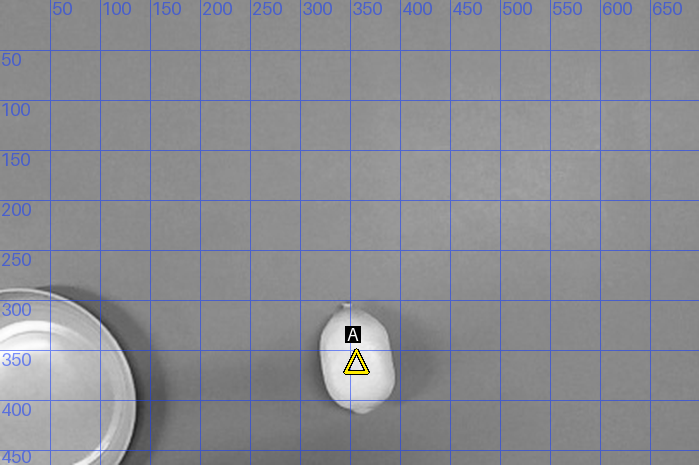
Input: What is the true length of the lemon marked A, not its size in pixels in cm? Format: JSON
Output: {"estimate_cm": 9}
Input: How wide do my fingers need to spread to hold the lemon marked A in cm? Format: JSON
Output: {"estimate_cm": 6}
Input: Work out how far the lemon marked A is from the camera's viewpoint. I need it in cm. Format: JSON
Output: {"estimate_cm": 52}
